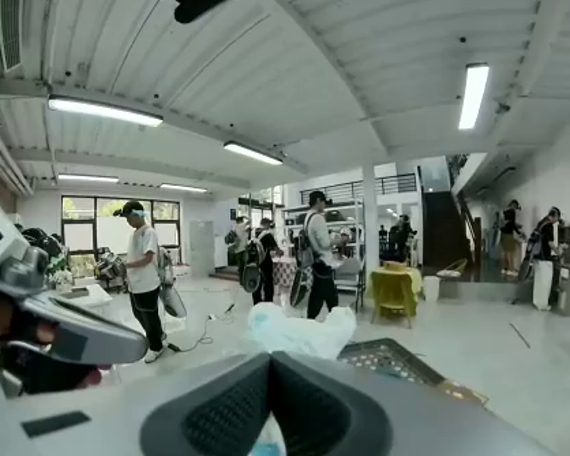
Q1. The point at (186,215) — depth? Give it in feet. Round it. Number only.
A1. 17

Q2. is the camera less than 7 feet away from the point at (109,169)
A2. nope

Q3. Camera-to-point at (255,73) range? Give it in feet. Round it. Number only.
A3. 6

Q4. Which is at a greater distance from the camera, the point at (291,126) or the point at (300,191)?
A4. point at (300,191)

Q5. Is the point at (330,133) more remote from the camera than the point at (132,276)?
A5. yep

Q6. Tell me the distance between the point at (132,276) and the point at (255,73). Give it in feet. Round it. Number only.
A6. 8

